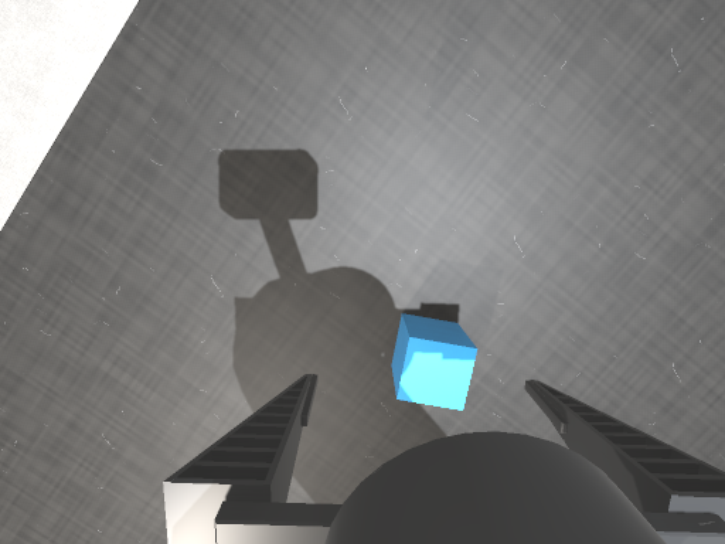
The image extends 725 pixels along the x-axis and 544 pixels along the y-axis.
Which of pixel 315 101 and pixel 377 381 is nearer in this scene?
pixel 315 101

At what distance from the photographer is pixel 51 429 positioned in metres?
0.310

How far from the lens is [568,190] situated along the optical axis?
276mm

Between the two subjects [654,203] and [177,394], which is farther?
[177,394]

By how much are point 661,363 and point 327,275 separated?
258 millimetres

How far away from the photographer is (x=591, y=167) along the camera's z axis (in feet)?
0.896

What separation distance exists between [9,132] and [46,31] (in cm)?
23.9

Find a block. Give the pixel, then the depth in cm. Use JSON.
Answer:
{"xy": [432, 361], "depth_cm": 24.2}

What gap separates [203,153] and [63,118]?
886 mm

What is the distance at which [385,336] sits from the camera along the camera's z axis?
0.295 meters

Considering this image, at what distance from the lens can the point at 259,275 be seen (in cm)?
28.8

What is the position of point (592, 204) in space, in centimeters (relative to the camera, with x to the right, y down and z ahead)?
(16.1, -4.7, 27.7)

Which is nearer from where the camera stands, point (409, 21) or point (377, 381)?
point (409, 21)

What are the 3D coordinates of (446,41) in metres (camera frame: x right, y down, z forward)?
(0.055, -0.151, 0.261)

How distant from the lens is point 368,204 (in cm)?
27.9

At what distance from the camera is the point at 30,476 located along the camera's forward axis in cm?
31.8

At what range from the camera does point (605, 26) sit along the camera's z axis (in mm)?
258

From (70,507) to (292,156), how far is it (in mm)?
335
